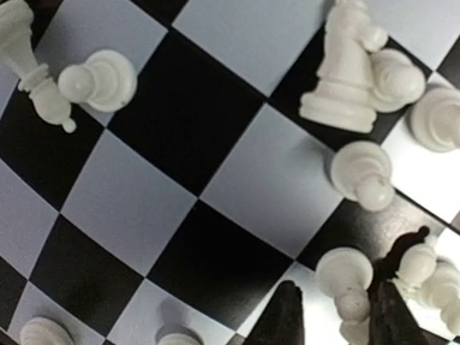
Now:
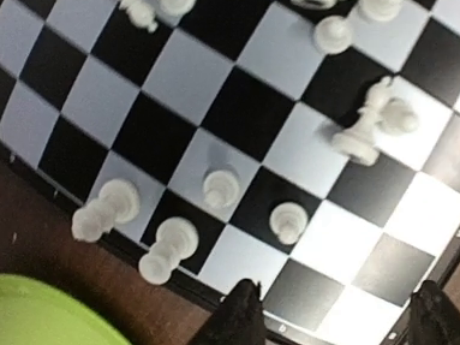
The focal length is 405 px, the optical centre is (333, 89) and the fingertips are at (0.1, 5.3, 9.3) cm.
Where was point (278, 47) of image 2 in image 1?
[269, 180]
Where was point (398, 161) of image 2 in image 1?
[427, 332]
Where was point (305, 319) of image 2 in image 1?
out of view
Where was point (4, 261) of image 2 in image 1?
out of view
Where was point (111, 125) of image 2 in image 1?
[26, 250]
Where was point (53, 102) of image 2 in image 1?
out of view
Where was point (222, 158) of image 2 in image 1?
[180, 319]
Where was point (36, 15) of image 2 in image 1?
out of view
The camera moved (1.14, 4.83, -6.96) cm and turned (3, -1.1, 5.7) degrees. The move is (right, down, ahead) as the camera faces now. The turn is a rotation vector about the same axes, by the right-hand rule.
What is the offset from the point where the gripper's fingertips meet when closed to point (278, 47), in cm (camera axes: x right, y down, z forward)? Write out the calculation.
Same point in image 1: (269, 180)
Lens distortion: small
Corrected for the turn = (269, 180) rotated by (-3, 1.1, -5.7) degrees = (287, 208)
Parallax in y = 208 - 47 = 161 px
Pixels from centre = 208 - 89 = 119 px
Depth = (focal length * move down - pixels from centre * move ahead) / parallax = (405 * 4.83 - 119 * (-6.96)) / 161 = (1956.15 - (-828.24)) / 161 = 2784.39 / 161 = 17.3 cm
Right of the camera = (x - centre x) * depth / focal length = (278 - 333) * 17.3 / 405 = -2.3 cm
Down from the camera = (y - centre y) * depth / focal length = (47 - 89) * 17.3 / 405 = -1.8 cm
From the fingertips = (right, down, depth) - fingertips = (-2.3, -1.8, 17.3) - (0.1, 5.3, 9.3) = (-2.4, -7.1, 8.0) cm
Between the fingers? no
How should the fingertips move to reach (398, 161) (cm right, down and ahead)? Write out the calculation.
Same point in image 1: (427, 332)
Lens distortion: too large to triangulate
Depth by eye ≈ 17.8 cm
Right of the camera = (x - centre x) * depth / focal length = (398 - 333) * 17.8 / 405 = 2.9 cm
Down from the camera = (y - centre y) * depth / focal length = (161 - 89) * 17.8 / 405 = 3.2 cm
From the fingertips = (right, down, depth) - fingertips = (2.9, 3.2, 17.8) - (0.1, 5.3, 9.3) = (2.8, -2.1, 8.5) cm
Between the fingers? no
